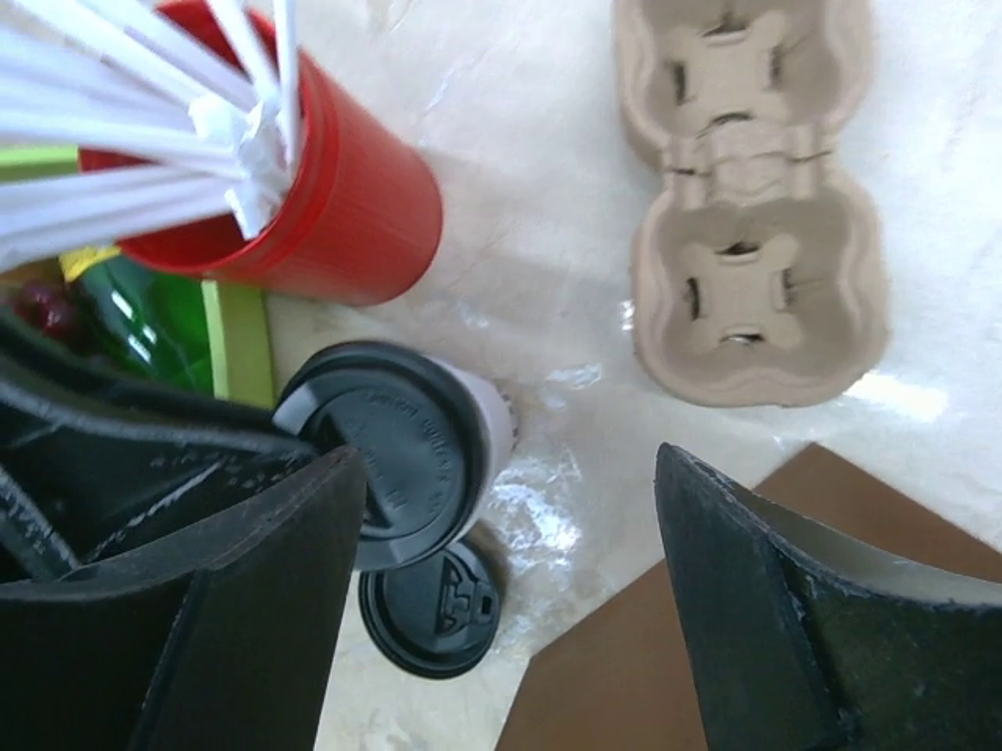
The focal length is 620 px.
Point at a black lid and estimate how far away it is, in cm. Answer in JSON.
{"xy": [429, 610], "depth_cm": 37.8}
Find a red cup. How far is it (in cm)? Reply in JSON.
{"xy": [353, 235], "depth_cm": 27.9}
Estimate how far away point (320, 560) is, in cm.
11.6
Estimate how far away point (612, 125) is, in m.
0.350
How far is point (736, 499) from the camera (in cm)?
10.4
